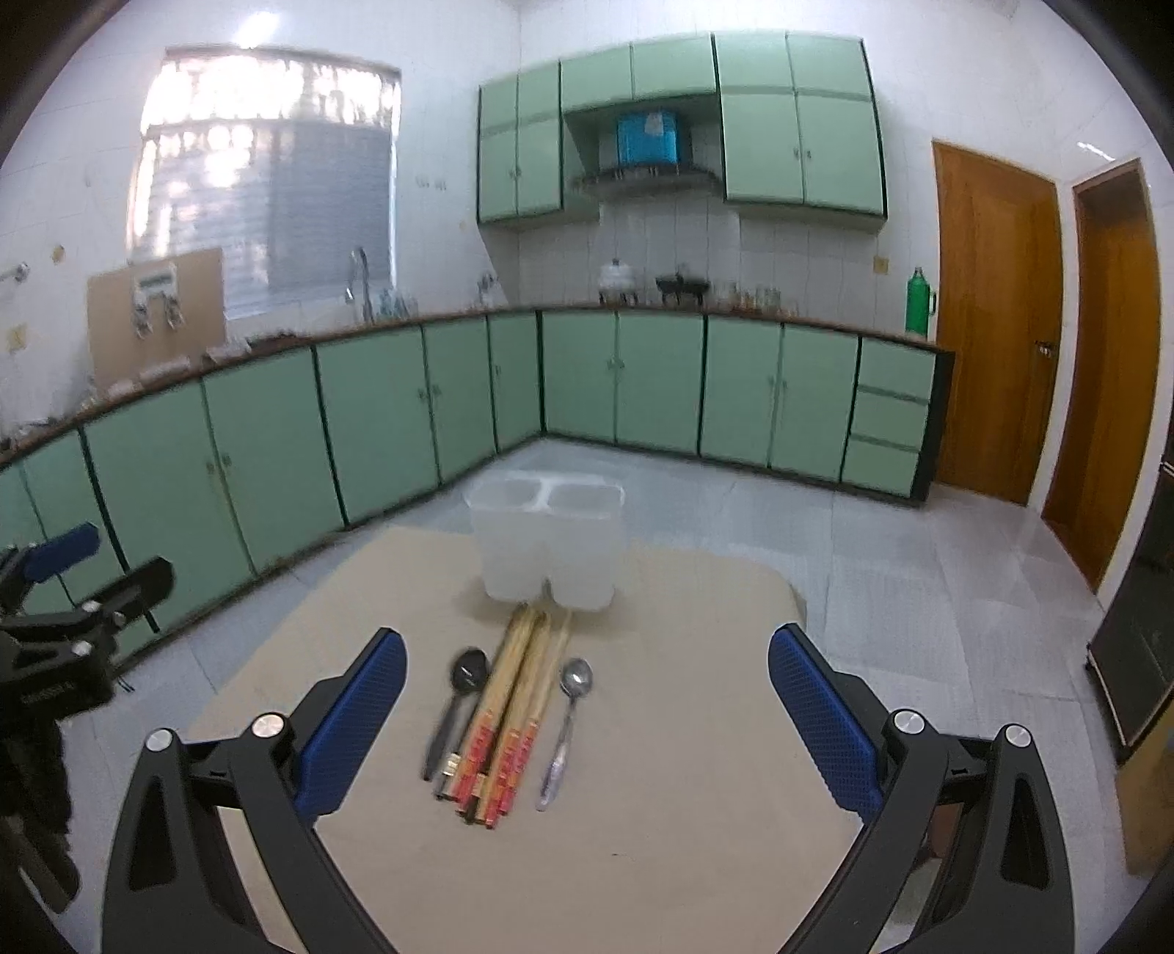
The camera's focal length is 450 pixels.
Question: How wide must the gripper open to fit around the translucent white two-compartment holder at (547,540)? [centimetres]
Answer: around 14.8 cm

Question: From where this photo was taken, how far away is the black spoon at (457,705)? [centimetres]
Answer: around 34.1 cm

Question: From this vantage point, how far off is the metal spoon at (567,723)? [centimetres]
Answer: around 32.7 cm

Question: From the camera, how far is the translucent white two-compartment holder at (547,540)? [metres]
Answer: around 0.425 m

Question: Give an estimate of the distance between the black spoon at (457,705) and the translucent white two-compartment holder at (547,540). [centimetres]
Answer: around 17.5 cm

